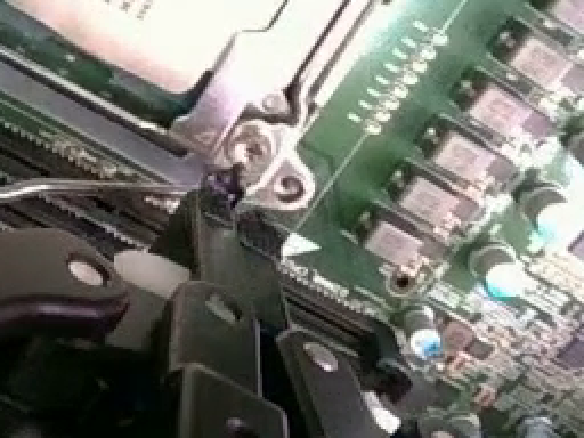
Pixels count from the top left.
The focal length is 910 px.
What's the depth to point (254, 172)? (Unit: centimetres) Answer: 17.1 cm.
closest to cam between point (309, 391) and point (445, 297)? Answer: Point (309, 391).
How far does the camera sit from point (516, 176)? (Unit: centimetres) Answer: 18.3 cm.
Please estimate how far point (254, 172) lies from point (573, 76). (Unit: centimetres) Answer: 5.9 cm.
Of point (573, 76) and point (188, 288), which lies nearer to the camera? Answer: Point (188, 288).
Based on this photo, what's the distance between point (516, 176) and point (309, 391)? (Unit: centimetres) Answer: 8.4 cm.
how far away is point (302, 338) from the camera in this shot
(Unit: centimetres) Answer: 12.9 cm.
